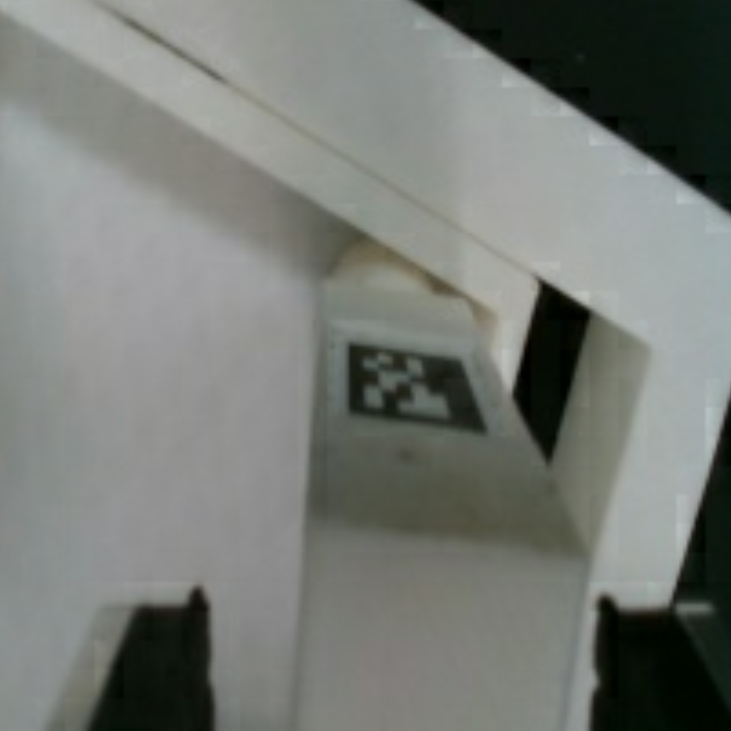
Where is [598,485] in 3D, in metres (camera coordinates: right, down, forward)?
(0.055, 0.016, 0.136)

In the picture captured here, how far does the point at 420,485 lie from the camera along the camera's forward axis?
0.071m

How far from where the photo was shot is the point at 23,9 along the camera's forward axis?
112mm

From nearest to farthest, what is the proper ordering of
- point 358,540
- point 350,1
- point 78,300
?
1. point 358,540
2. point 350,1
3. point 78,300

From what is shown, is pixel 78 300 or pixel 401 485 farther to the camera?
pixel 78 300

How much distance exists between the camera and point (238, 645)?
166 millimetres

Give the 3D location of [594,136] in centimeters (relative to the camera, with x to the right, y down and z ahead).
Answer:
(4.7, -2.7, 11.8)

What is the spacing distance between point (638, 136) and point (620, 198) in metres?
0.034

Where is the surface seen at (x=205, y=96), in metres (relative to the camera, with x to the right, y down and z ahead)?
(-0.032, -0.030, 0.115)

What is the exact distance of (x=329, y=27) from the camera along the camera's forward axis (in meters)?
0.113

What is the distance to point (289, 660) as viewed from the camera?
167 mm

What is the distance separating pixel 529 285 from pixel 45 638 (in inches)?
5.60

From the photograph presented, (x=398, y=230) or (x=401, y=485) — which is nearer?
(x=401, y=485)

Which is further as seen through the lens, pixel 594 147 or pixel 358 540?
pixel 594 147

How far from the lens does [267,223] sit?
0.147 m

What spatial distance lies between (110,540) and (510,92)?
0.405 ft

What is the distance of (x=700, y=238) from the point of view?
12.2cm

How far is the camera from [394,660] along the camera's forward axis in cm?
6.6

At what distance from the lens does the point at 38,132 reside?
14.1 centimetres

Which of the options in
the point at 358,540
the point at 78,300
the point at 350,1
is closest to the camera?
the point at 358,540

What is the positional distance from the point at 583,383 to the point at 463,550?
0.323 ft

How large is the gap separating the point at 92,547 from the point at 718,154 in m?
0.177

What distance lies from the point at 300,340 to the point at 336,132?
4.3 centimetres
